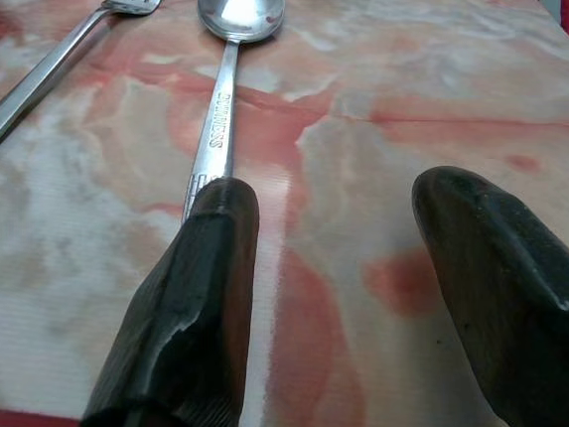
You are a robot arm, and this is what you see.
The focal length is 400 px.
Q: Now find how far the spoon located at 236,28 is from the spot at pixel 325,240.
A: The distance is about 11.4 cm.
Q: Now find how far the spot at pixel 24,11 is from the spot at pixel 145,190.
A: The distance is about 13.5 cm.
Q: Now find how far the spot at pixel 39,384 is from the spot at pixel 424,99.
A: The distance is about 16.7 cm.
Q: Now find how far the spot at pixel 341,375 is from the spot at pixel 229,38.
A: The distance is about 14.8 cm.
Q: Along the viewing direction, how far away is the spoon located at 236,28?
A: About 17.6 cm.
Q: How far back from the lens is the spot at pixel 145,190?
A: It's roughly 12.2 cm from the lens.
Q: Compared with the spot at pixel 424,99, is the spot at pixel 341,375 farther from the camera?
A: no
